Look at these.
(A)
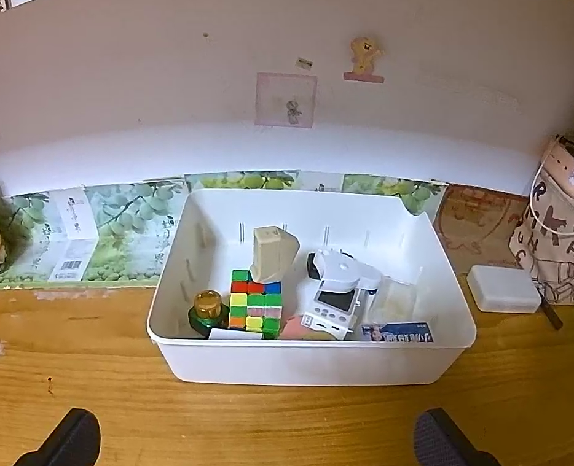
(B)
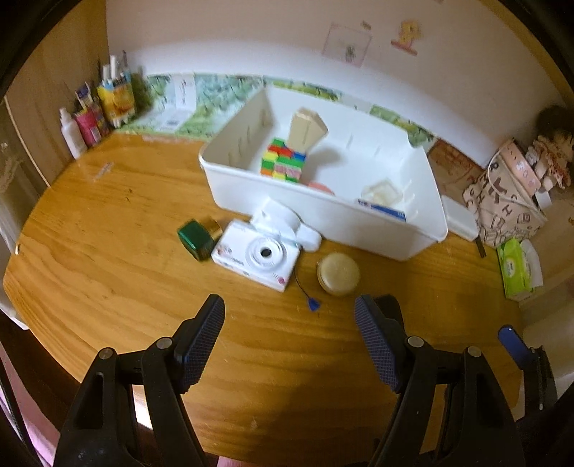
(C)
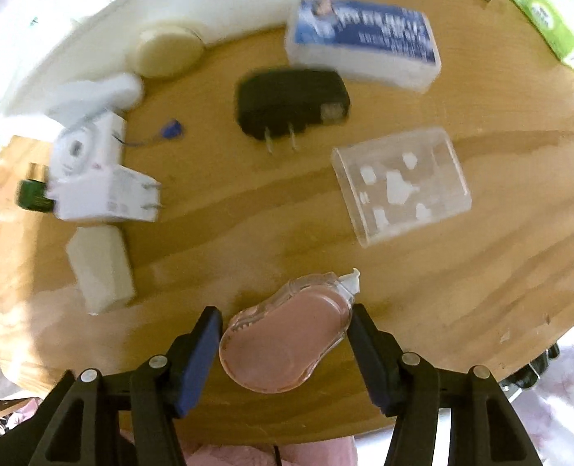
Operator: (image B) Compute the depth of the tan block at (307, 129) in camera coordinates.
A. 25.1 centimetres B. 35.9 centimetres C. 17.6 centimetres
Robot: A. 25.1 centimetres
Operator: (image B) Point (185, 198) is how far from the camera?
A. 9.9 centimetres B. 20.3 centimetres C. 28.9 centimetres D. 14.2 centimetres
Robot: C. 28.9 centimetres
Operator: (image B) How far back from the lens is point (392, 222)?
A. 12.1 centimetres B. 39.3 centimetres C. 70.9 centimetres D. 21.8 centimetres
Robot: D. 21.8 centimetres
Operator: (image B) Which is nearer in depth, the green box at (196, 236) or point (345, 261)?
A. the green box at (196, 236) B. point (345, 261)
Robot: A. the green box at (196, 236)
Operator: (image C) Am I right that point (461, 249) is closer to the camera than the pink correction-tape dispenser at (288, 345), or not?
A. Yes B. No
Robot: B. No
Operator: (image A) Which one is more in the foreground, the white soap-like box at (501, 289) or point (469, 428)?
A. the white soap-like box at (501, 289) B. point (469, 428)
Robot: B. point (469, 428)
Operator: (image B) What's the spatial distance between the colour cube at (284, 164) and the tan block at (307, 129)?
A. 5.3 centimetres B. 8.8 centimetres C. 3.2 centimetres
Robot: A. 5.3 centimetres
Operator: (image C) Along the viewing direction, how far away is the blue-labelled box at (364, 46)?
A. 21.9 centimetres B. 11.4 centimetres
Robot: B. 11.4 centimetres
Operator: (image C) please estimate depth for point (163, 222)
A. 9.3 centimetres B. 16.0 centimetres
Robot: B. 16.0 centimetres
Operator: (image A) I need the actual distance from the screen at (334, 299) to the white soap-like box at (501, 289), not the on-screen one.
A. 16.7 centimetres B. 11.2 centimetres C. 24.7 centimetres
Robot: C. 24.7 centimetres
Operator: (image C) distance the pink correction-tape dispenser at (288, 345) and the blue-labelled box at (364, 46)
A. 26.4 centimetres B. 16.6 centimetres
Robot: B. 16.6 centimetres
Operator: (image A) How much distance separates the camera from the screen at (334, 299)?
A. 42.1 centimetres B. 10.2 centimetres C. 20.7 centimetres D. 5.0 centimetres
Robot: A. 42.1 centimetres
